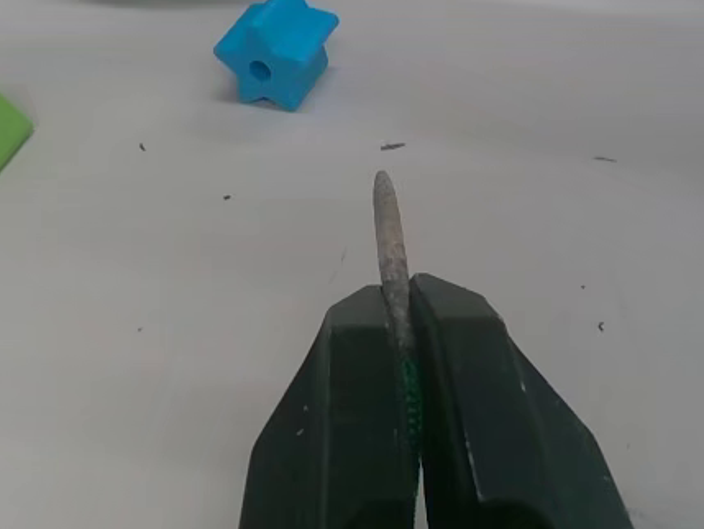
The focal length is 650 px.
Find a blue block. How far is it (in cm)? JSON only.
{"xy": [273, 45], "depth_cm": 19.4}
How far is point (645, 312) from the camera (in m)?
0.146
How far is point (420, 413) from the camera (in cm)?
7.8
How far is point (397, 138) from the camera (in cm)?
19.6
